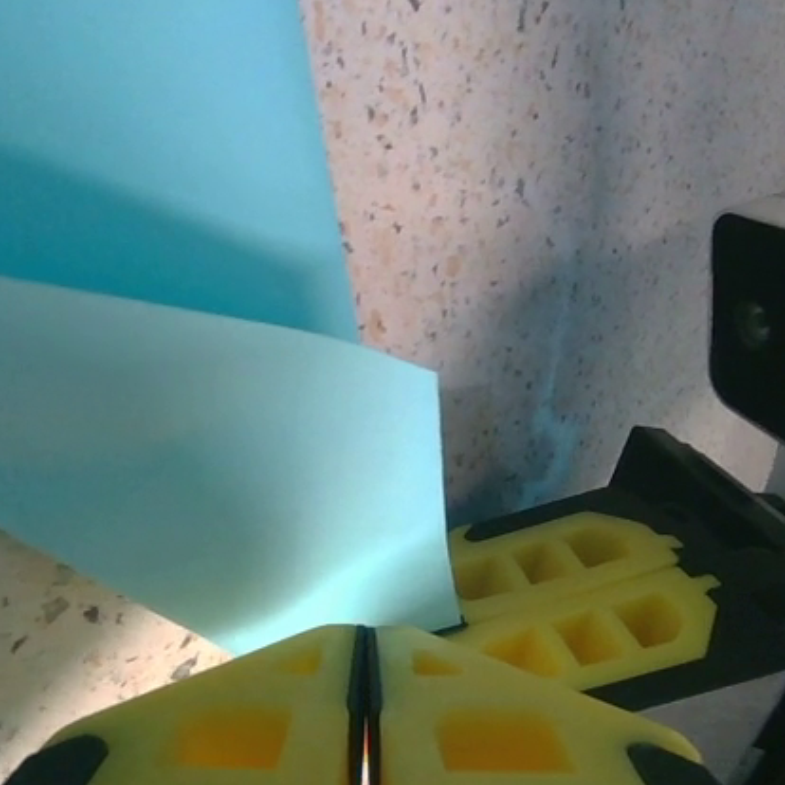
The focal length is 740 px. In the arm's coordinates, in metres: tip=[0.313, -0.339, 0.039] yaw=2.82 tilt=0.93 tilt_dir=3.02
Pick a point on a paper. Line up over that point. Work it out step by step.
Paper: at (232, 471)
Spot straight below the gripper: (263, 608)
Gap right in the image ≈ -0.003 m
Gap up in the image ≈ 0.022 m
Image right, in the arm's axes = (cos(yaw), sin(yaw)) = (cos(2.82), sin(2.82)) = (-0.949, 0.316)
Image up, in the arm's axes = (-sin(yaw), cos(yaw)) = (-0.316, -0.949)
Move = gap right · image right + gap up · image up = -0.003 · (-0.949, 0.316) + 0.022 · (-0.316, -0.949) = (-0.004, -0.022) m
Goal = tip + move = (0.313, -0.339) + (-0.004, -0.022) = (0.309, -0.361) m
Distance to move = √((-0.004)² + (-0.022)²) = 0.022 m
Lined up before the move (within 0.02 m)? 0.022 ≥ 0.02, so no
